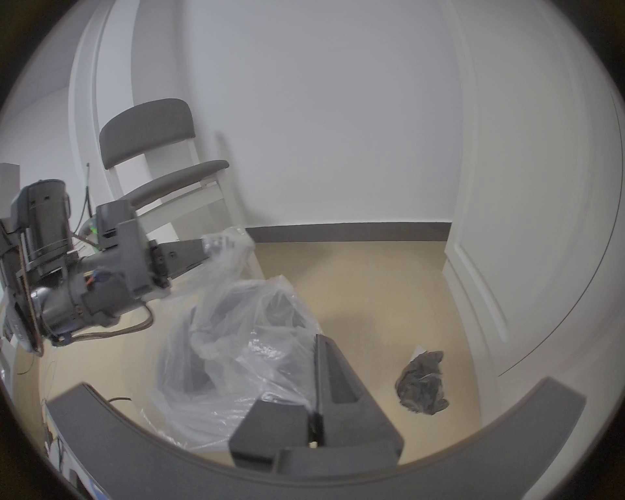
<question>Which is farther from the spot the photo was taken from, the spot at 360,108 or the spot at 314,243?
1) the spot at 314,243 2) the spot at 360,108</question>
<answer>1) the spot at 314,243</answer>
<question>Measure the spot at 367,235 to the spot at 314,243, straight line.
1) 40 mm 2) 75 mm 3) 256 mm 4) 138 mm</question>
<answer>3) 256 mm</answer>
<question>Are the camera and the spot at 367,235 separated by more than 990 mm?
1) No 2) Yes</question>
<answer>1) No</answer>
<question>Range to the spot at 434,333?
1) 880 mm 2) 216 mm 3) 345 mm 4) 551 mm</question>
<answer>3) 345 mm</answer>
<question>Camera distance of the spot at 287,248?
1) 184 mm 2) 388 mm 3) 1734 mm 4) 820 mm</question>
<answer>4) 820 mm</answer>
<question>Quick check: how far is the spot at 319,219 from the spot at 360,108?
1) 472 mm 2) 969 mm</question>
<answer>1) 472 mm</answer>
